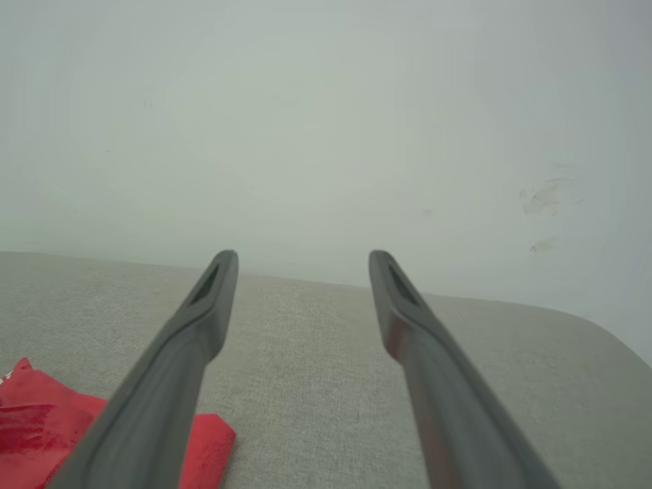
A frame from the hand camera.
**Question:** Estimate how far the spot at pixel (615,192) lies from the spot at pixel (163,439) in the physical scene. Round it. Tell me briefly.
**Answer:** Roughly 76 cm.

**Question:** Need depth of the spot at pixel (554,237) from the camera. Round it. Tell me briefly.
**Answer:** Maybe 63 cm.

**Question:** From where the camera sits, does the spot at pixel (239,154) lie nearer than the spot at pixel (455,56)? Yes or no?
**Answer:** no

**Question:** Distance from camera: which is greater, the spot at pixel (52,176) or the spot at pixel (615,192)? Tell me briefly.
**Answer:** Looks like the spot at pixel (52,176).

